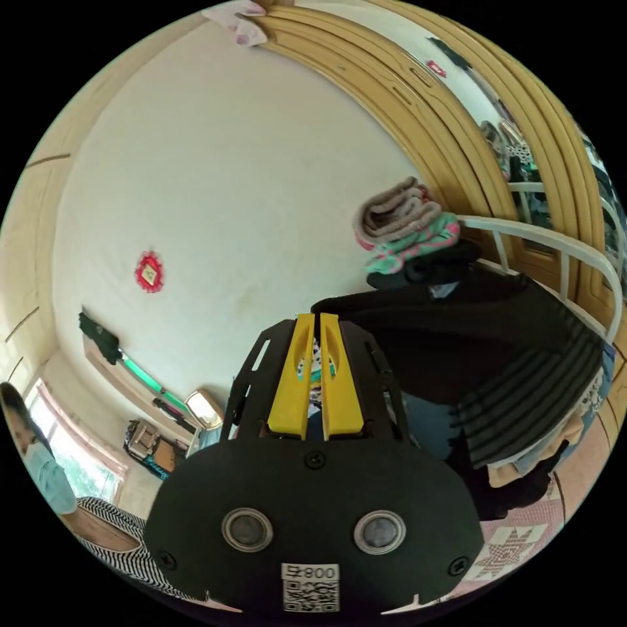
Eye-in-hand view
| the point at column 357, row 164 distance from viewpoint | 704 millimeters |
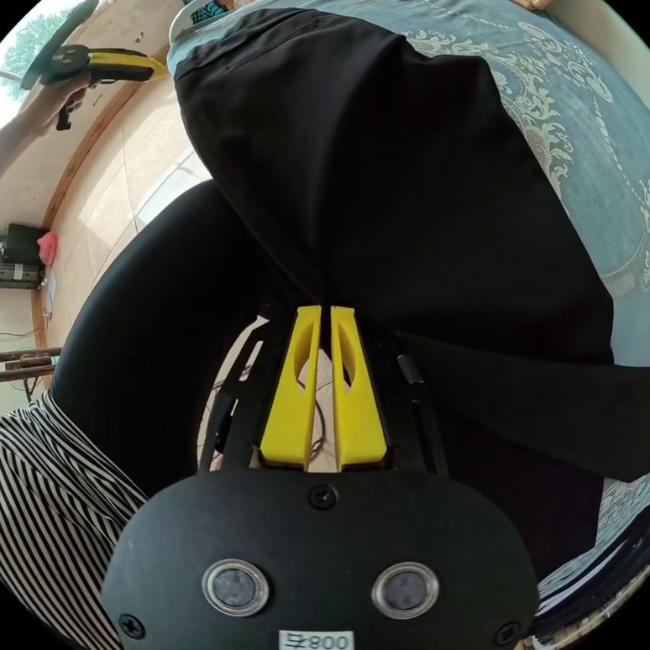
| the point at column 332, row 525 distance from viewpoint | 40 millimeters |
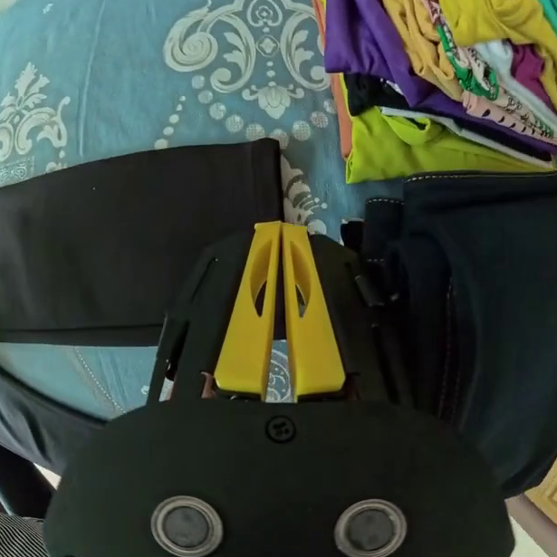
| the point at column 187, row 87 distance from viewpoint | 213 millimeters |
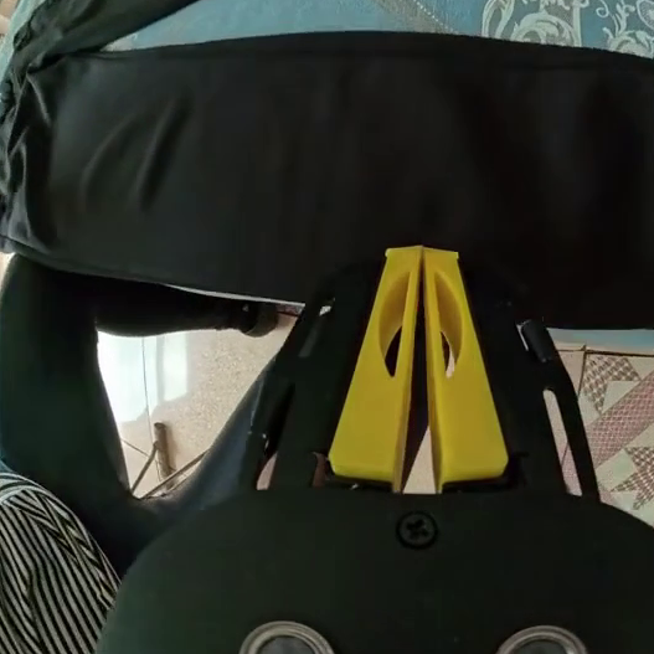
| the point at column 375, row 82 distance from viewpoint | 206 millimeters |
